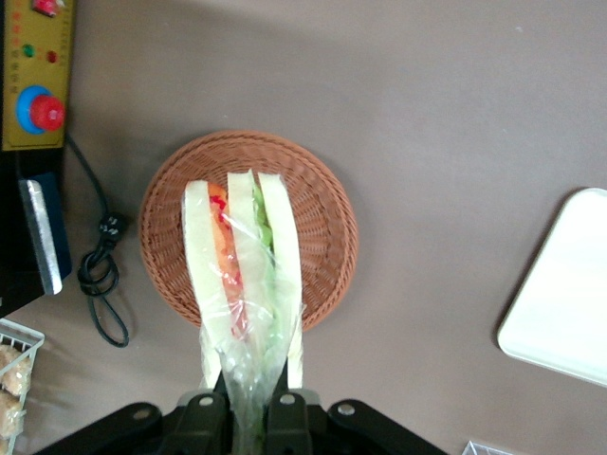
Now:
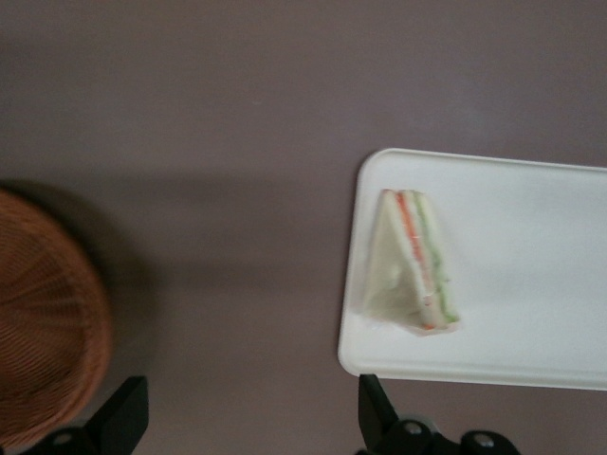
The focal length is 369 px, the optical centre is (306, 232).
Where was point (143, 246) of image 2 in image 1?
[377, 218]
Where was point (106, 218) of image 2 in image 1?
[357, 190]
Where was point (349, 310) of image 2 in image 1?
[517, 304]
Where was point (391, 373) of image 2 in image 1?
[530, 361]
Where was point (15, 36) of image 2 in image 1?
[343, 41]
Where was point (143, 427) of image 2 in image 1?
on the gripper
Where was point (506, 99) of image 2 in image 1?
out of view
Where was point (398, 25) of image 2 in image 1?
out of view
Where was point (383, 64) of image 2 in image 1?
out of view
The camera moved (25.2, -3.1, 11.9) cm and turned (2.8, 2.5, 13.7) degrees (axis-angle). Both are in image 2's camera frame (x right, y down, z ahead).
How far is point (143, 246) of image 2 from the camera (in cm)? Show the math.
Same point in image 1: (377, 218)
Lens distortion: small
Without the rotation = (377, 218) rotated by (-2.8, -2.5, -13.7) degrees = (357, 222)
Parallax in x = 357 - 143 = 214 px
Pixels from centre = 357 - 306 = 51 px
Depth = (focal length · move right - pixels from centre · move ahead) / parallax = (369 · 25.2 - 51 · 11.9) / 214 = (9298.8 - 606.9) / 214 = 8691.9 / 214 = 40.6 cm
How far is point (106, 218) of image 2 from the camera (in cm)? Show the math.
Same point in image 1: (357, 190)
Lens distortion: small
Without the rotation = (357, 190) rotated by (-2.8, -2.5, -13.7) degrees = (331, 199)
Parallax in x = 331 - 106 = 225 px
Pixels from centre = 331 - 306 = 25 px
Depth = (focal length · move right - pixels from centre · move ahead) / parallax = (369 · 25.2 - 25 · 11.9) / 225 = (9298.8 - 297.5) / 225 = 9001.3 / 225 = 40.0 cm
